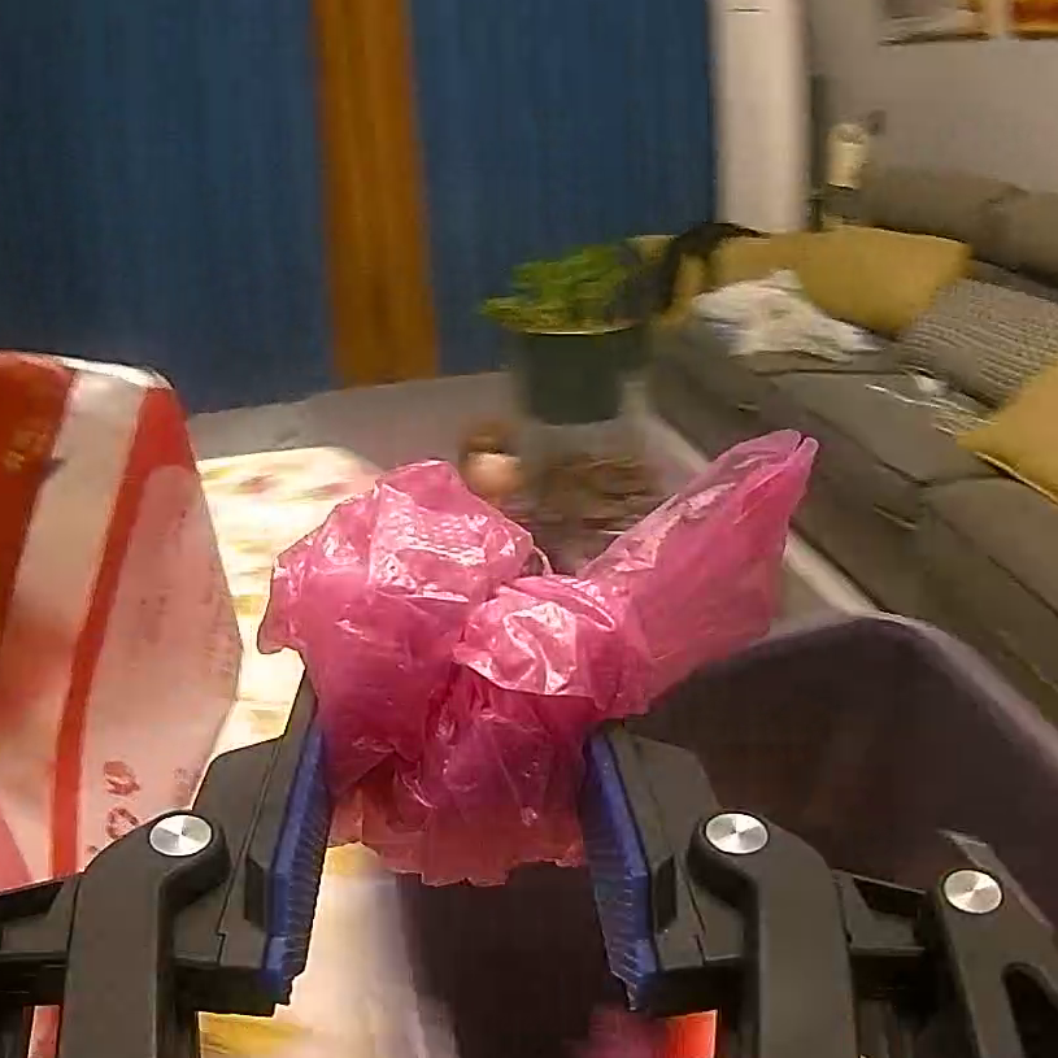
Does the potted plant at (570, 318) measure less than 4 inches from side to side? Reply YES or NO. NO
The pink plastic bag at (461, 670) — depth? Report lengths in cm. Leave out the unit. 9.4
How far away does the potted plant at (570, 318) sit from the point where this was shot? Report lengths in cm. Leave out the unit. 125.0
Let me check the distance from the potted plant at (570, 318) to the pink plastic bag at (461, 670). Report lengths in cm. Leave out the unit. 120.8
